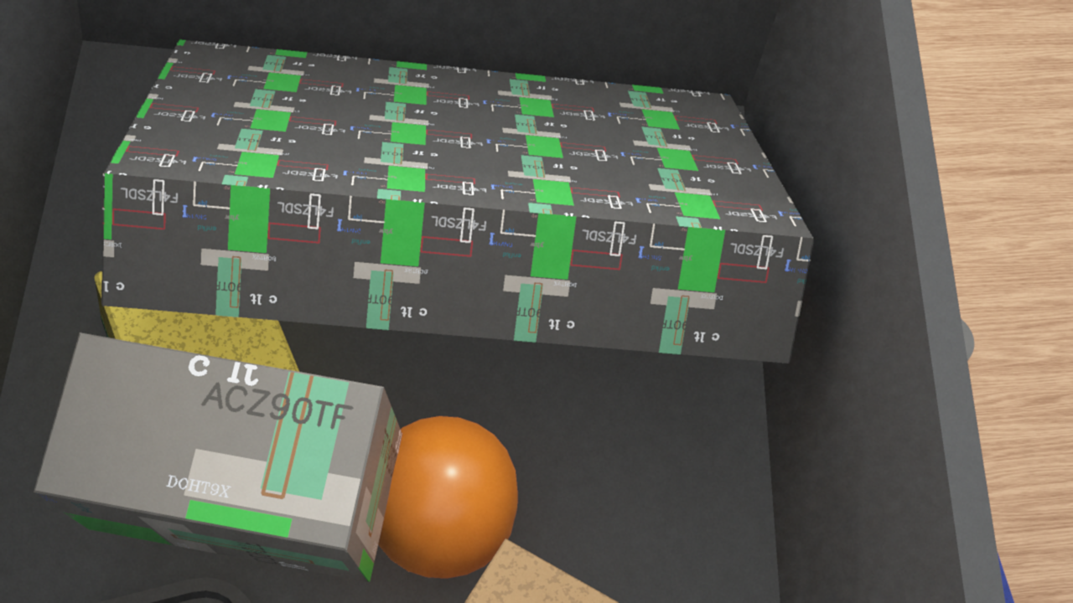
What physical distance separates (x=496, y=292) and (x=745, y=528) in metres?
0.192

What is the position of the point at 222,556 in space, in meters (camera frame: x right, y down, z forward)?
(-0.143, 0.116, 0.748)

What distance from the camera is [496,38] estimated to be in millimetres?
901

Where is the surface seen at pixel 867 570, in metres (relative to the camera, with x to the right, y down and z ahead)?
(0.130, 0.106, 0.646)

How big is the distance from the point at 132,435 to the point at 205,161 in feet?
0.398

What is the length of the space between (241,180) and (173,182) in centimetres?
2.7

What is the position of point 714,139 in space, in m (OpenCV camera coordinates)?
(0.087, -0.079, 0.801)

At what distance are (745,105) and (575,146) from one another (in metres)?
0.207

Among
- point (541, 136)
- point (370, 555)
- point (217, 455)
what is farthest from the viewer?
point (541, 136)

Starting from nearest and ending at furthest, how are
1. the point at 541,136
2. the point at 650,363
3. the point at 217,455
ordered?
the point at 217,455
the point at 541,136
the point at 650,363

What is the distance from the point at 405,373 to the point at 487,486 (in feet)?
0.397

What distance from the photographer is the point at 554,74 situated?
924mm

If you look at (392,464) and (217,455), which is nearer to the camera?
(217,455)

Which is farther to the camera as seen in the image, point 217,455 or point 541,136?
point 541,136

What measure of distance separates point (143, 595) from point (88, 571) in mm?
32

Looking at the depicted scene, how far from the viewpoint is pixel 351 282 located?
0.683 metres

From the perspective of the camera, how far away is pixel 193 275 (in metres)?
0.678

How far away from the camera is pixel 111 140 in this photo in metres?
0.871

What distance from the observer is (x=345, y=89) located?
0.805 meters

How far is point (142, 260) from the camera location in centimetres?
67.4

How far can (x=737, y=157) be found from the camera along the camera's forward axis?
779mm

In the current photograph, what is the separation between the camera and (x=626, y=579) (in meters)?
0.768

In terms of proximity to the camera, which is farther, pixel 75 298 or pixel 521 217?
pixel 75 298
